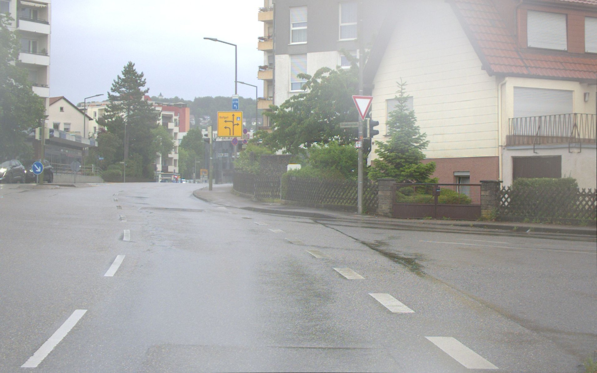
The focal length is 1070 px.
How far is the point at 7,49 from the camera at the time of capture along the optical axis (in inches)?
2821

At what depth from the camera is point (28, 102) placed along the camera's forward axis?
74.4 meters

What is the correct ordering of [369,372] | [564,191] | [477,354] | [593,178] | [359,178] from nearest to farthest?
[369,372]
[477,354]
[564,191]
[593,178]
[359,178]

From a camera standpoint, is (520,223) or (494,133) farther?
(494,133)

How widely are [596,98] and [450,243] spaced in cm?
1556

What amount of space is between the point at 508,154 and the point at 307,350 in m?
24.8

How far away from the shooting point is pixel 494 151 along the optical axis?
3309cm

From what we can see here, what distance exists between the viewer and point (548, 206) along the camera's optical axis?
2872 centimetres

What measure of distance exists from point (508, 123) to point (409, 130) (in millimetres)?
3155

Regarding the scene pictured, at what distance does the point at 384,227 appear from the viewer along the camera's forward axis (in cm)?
2577

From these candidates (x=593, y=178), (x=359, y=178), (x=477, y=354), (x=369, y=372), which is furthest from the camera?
(x=359, y=178)

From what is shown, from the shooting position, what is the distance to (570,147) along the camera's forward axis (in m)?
30.3

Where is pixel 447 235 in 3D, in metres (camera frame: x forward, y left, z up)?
(23.34, -3.31, -1.14)

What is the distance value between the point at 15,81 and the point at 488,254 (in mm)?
61329

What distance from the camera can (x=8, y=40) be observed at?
75715mm

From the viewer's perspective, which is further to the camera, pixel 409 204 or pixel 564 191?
pixel 409 204

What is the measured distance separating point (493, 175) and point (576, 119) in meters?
3.23

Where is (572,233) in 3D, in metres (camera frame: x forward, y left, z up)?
(25.46, -6.60, -1.20)

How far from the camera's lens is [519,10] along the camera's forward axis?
3398 cm

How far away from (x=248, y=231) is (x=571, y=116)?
1465 cm

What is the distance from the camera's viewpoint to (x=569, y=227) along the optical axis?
26682 millimetres

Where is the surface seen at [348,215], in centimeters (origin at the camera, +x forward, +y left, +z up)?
(3073, -150, -93)

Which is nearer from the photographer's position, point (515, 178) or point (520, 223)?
point (520, 223)
